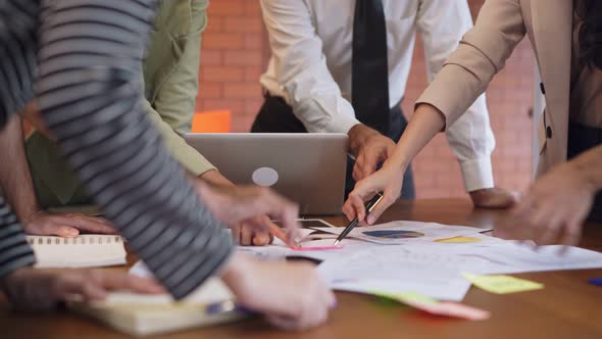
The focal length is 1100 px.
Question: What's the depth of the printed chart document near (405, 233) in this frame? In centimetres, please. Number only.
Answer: 168.9

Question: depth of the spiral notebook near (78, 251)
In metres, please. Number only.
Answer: 1.449

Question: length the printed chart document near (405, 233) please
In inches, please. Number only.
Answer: 10.5

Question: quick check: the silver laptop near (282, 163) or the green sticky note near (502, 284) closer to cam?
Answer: green sticky note

